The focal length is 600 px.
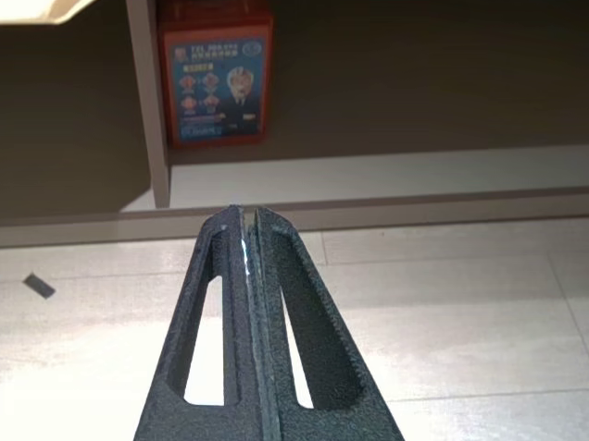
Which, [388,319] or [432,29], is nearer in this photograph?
[388,319]

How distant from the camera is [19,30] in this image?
3.057ft

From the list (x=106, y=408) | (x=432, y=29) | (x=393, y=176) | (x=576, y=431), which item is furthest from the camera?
(x=432, y=29)

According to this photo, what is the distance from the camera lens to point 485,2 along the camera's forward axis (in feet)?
3.54

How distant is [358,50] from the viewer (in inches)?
38.71

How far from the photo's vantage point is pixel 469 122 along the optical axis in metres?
0.92

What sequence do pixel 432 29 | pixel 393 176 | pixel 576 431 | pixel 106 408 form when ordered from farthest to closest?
pixel 432 29, pixel 393 176, pixel 576 431, pixel 106 408

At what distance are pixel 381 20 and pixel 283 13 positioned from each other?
15.7 cm

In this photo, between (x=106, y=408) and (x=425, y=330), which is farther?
(x=425, y=330)

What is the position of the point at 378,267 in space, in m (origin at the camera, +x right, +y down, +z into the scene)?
(0.111, 0.065, 0.854)

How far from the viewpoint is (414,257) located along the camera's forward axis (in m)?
0.87

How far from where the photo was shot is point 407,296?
835mm

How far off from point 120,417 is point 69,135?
40.2 cm

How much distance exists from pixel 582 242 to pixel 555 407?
0.26m

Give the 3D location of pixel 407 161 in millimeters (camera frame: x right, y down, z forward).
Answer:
(151, -81, 868)

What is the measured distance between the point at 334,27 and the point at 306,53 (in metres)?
0.08

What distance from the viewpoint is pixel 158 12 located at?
0.70 meters

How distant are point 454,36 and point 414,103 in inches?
6.69

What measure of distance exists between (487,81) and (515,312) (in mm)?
354

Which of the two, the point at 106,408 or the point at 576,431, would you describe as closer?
the point at 106,408

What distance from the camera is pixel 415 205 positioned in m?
0.85

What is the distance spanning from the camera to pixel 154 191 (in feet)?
2.46

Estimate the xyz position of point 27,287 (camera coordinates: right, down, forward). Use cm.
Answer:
(-36.2, 8.9, 76.9)
